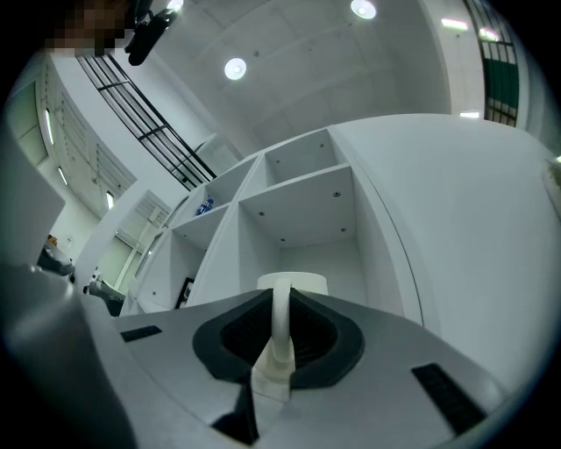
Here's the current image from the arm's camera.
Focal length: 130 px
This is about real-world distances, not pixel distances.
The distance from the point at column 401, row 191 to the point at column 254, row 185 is 49 cm.
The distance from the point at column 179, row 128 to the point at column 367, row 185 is 359 cm.
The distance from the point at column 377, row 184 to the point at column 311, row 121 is 375 cm.
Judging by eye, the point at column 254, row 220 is 35 cm from the camera.
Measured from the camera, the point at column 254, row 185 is 39 cm away.
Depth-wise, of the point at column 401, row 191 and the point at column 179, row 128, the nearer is the point at column 401, row 191.
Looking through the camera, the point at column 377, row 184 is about 16 cm away.
